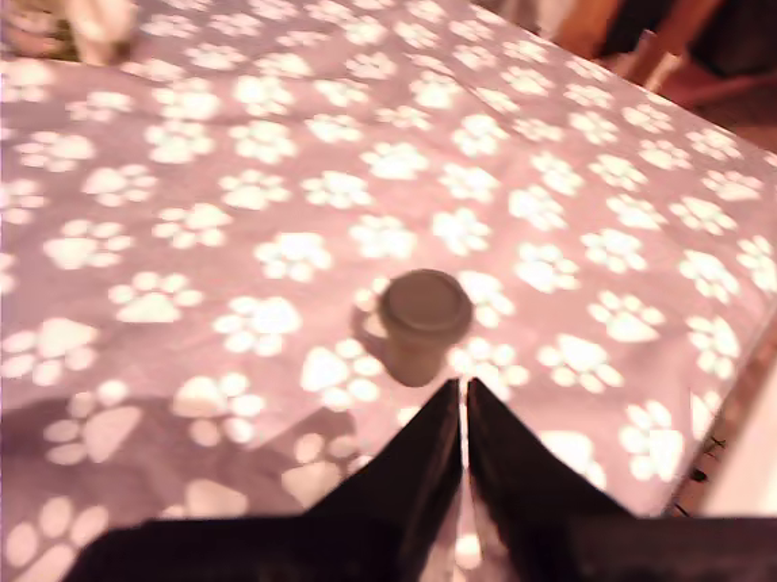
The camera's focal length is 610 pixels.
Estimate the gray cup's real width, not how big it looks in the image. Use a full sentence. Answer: Side to side, the width of the gray cup is about 0.031 m.
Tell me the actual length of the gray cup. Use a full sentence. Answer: The estimate for the length of the gray cup is 0.046 m.
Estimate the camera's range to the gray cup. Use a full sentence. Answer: The distance from the camera to the gray cup is 0.219 m.
